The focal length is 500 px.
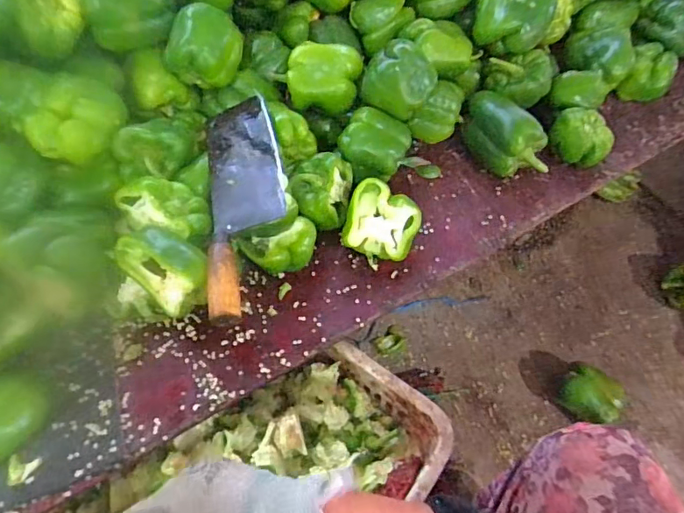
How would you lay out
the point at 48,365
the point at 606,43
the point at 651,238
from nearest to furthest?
1. the point at 48,365
2. the point at 606,43
3. the point at 651,238

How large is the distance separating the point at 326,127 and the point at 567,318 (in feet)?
1.957

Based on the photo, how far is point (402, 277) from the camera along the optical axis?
616mm

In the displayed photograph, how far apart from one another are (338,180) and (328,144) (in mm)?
141

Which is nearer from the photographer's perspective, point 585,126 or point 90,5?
point 90,5

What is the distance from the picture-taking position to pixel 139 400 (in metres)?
0.520

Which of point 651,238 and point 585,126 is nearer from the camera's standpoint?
point 585,126

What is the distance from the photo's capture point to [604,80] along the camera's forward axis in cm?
78.8

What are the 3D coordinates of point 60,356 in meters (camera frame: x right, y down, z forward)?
(-0.301, 0.107, 0.534)

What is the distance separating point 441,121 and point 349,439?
44.7cm

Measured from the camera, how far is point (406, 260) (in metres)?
0.633

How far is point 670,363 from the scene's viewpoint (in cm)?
89.9

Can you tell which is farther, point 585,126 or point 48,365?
point 585,126

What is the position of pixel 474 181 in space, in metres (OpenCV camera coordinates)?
(0.189, -0.107, 0.712)

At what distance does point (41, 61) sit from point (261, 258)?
336 millimetres

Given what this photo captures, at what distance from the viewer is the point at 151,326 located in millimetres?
566

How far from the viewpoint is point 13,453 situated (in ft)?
1.578

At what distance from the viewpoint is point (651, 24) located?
0.845 metres

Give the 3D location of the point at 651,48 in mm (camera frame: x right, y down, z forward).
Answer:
(514, -346, 830)

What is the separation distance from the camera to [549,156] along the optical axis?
73.7 centimetres

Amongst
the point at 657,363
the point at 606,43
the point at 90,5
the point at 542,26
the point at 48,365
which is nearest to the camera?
the point at 48,365

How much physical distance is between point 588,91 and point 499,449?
1.849ft

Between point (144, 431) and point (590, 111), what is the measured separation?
71.6 centimetres
